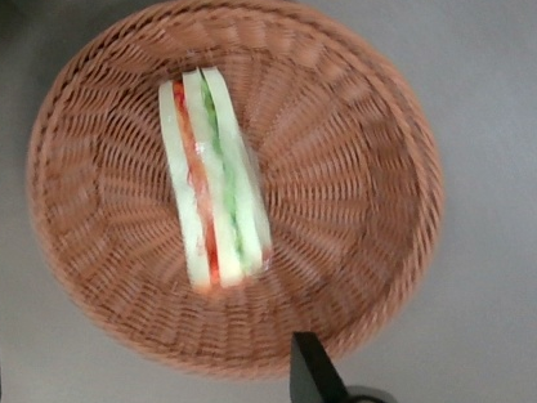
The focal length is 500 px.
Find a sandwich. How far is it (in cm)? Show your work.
Position in the image: (213, 179)
Edge pixels: (194, 70), (235, 285)
Size in pixels = sqrt((235 - 194)**2 + (285 - 70)**2) = 219 px
Physical size ~ 14.9 cm
Depth = focal length * physical size / size in pixels = 500 * 14.9 / 219 = 34.0 cm
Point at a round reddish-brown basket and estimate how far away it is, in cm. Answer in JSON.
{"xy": [349, 155], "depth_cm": 37.1}
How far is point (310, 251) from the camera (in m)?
0.402
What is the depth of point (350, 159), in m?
0.371
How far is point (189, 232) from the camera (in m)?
0.313
